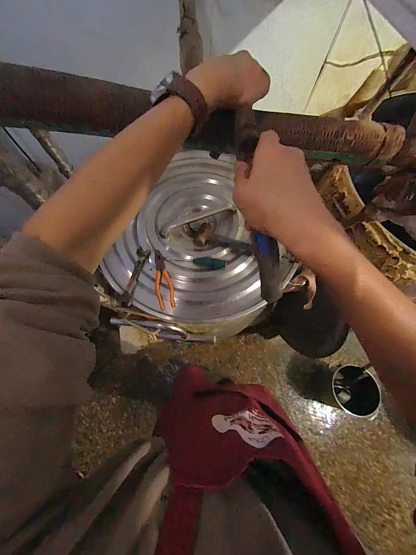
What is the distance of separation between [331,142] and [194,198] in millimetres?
511

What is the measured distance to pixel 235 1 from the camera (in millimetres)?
607

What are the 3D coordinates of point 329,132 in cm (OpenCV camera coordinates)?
(18.3, -22.0, 35.1)

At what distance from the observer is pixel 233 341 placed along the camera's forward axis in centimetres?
177.5

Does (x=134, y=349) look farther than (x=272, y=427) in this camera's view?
Yes

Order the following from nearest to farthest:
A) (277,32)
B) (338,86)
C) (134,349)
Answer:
(277,32) < (338,86) < (134,349)

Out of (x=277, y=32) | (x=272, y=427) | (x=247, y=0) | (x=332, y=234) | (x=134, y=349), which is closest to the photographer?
(x=332, y=234)

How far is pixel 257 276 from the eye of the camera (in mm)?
713

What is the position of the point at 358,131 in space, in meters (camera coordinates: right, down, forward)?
(0.224, -0.219, 0.348)

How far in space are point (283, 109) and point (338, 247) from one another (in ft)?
3.150

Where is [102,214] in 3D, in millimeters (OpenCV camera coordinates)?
(-103, -61, 215)

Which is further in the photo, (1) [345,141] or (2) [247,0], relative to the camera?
(2) [247,0]

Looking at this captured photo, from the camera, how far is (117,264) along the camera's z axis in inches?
27.74

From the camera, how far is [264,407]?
1.562ft

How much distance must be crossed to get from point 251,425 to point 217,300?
40.2 cm

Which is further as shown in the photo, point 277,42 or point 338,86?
point 338,86

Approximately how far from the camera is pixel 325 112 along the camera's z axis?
95.3 cm

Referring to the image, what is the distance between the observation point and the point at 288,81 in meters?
0.829

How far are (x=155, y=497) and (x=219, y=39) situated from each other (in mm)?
1003

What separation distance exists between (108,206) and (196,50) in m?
0.495

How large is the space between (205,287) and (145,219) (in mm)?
316

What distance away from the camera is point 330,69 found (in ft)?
2.629

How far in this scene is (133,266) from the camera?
2.321 ft
